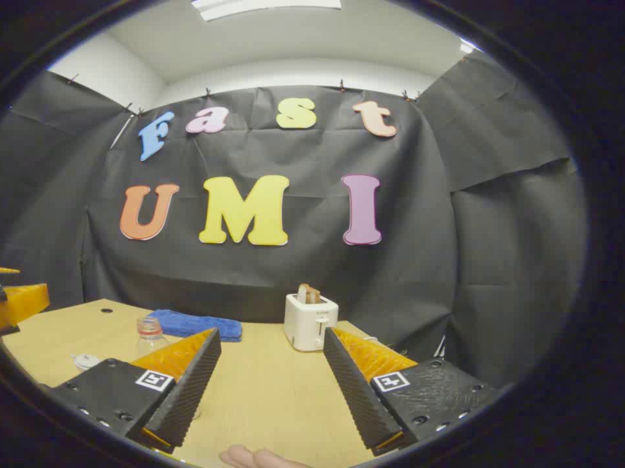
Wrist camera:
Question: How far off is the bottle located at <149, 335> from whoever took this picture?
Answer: 0.158 m

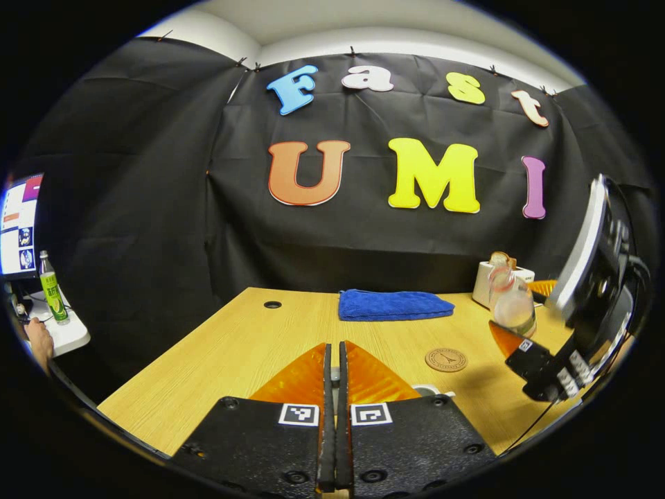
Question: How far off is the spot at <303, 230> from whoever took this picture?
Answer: 0.745 m

